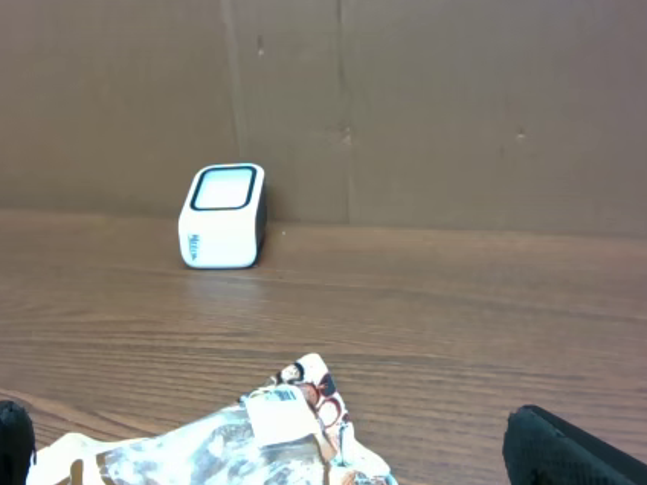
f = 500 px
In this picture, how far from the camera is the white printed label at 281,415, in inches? Looking through the camera, the white printed label at 281,415 is about 12.2 inches away.
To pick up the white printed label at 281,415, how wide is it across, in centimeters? The white printed label at 281,415 is approximately 3.7 centimeters in width.
